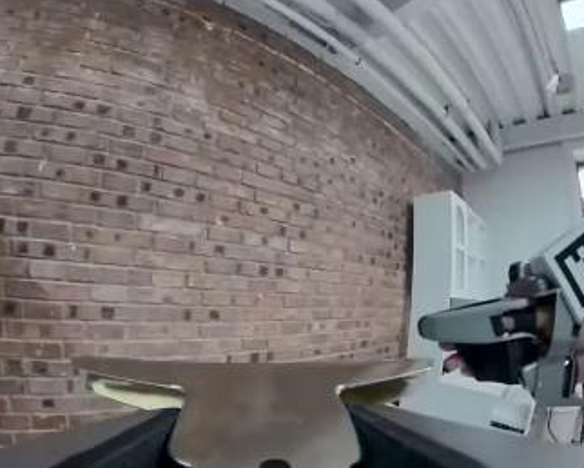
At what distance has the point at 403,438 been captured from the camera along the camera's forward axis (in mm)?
55

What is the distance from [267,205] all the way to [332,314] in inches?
24.51

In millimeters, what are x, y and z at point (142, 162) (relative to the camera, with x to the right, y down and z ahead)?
(-484, -250, 829)

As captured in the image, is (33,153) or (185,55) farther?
(185,55)

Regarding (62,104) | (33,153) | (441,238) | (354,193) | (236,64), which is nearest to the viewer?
(33,153)

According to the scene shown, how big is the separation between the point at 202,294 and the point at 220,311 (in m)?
0.094

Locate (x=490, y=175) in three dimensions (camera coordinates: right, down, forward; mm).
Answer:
(2084, -678, 2615)

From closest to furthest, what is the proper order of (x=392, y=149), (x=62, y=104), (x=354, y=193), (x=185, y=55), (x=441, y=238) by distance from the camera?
(x=62, y=104) < (x=185, y=55) < (x=354, y=193) < (x=441, y=238) < (x=392, y=149)

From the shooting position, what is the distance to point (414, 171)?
2069 millimetres

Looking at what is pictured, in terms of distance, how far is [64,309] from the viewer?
618 millimetres

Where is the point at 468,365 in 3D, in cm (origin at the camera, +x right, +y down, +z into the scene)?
(22.1, 15.2, 28.2)

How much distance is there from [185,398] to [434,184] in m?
2.640

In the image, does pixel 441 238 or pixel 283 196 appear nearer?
pixel 283 196

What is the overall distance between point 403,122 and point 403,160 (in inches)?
13.95

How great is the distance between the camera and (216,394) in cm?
8.0

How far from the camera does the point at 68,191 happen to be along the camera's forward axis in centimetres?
67.2

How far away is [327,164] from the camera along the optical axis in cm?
140.1

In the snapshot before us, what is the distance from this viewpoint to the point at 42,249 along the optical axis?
605 millimetres

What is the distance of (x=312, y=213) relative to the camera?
1295mm

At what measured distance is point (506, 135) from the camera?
98.87 inches

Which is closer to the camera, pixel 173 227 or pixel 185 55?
pixel 173 227

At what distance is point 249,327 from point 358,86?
5.317ft

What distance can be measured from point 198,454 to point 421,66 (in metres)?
2.106
